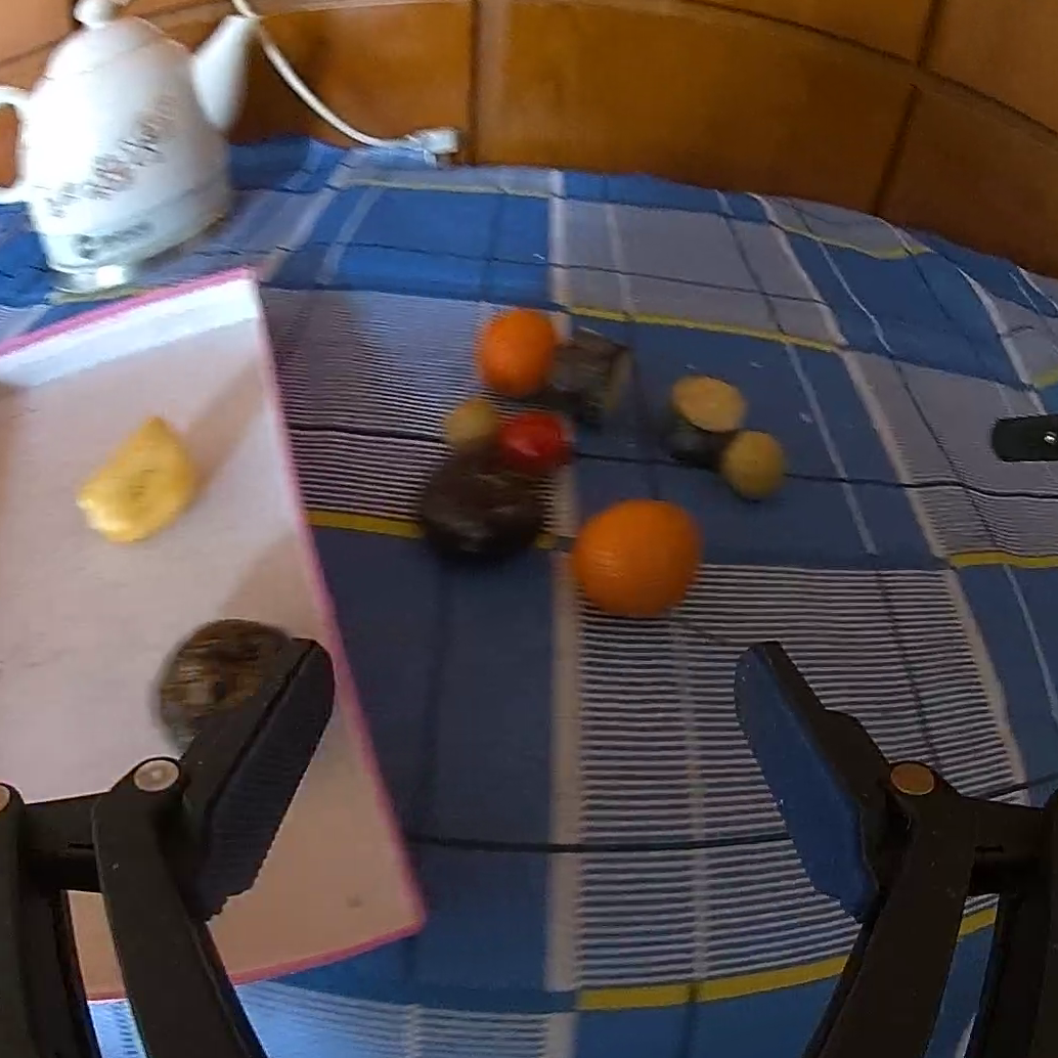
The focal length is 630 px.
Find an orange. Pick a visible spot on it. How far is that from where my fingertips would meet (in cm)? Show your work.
Where the fingertips would meet: at (531, 639), depth ≈ 13.1 cm
Orange: at (636, 559), depth ≈ 18.6 cm
Ahead = object depth - fingertip depth = 18.6 - 13.1 = 5.5 cm
Right of the fingertips ≈ 3.1 cm
Down from the fingertips ≈ -1.0 cm
Distance = √(ahead² + right² + down²) = √(5.5² + 3.1² + (-1.0)²) = 6.4 cm
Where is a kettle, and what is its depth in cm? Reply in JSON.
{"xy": [125, 120], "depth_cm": 26.8}
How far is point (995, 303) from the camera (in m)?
0.377
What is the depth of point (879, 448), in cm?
28.2
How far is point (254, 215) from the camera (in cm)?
39.0
